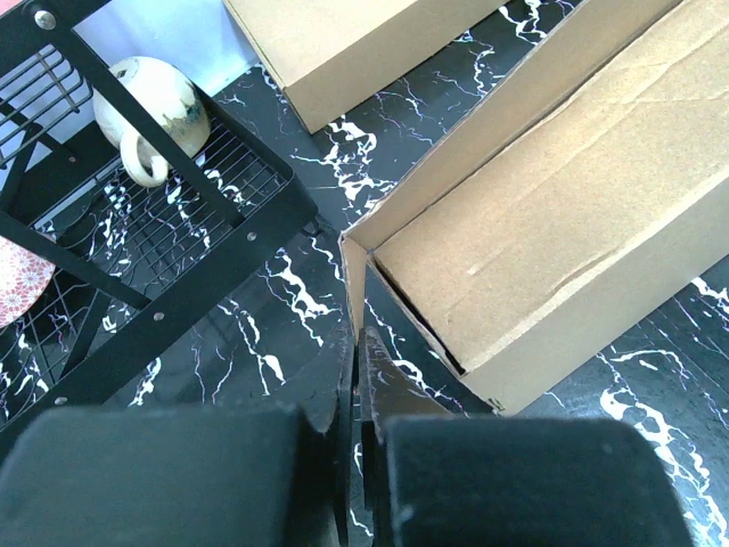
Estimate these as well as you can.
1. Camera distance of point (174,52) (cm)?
50.5 cm from the camera.
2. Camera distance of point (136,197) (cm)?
50.0 cm from the camera.
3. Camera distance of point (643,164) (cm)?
15.2 cm from the camera.
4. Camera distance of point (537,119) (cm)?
16.3 cm from the camera.
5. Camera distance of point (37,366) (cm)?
44.9 cm from the camera.
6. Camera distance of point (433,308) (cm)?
15.8 cm from the camera.
